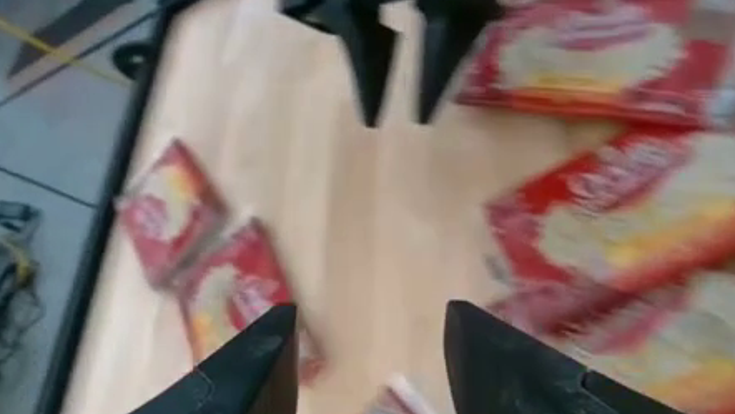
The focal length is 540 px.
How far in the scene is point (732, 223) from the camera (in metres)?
0.266

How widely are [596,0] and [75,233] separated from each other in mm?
2481

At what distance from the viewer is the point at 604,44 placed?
0.362m

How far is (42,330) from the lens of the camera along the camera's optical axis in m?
2.141

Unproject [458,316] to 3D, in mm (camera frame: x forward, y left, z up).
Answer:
(104, -17, -21)

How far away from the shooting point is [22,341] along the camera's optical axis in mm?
2179

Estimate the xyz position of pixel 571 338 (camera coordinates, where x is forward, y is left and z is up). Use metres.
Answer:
(0.285, -0.106, -0.069)

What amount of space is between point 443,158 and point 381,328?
0.132 meters

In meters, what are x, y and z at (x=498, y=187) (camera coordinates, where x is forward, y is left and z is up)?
(0.370, -0.087, 0.013)

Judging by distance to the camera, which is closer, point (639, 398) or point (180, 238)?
point (639, 398)

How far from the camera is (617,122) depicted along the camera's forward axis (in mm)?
344

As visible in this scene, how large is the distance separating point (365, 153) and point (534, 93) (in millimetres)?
142

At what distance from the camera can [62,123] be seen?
9.775 ft

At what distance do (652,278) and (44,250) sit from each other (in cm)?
274.0

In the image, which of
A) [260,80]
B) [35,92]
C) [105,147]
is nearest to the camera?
[260,80]

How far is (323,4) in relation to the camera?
1.127ft

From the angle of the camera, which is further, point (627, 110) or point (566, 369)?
point (627, 110)

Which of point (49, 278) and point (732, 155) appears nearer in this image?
point (732, 155)

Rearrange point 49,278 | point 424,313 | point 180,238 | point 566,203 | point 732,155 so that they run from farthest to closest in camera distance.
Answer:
1. point 49,278
2. point 180,238
3. point 424,313
4. point 566,203
5. point 732,155

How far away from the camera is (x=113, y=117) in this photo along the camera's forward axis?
266.3cm

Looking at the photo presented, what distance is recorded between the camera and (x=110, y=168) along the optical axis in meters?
0.626

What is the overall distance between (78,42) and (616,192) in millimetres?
3812

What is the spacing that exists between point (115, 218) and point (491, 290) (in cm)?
45.5
